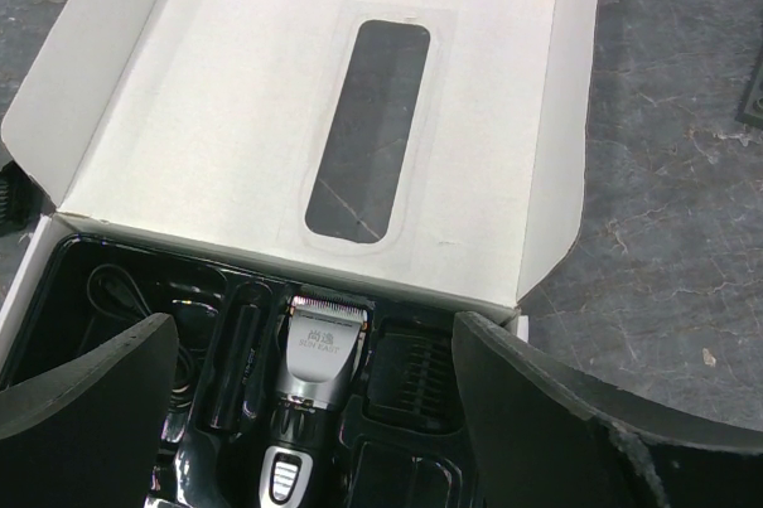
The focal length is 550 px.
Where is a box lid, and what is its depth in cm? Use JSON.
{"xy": [167, 126], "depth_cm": 32.6}
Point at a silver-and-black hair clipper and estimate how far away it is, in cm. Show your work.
Position in the image: (327, 325)
Endpoints: (270, 428), (331, 440)
Size in the image = √((331 − 270)² + (440 − 428)²) = 62 px
Real size ≈ 3.1 cm
Depth = focal length × real size / size in the image = 550 × 3.1 / 62 = 27.5 cm
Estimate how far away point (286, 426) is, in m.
0.273
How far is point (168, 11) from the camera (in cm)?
36.0
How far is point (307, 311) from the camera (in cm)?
30.2
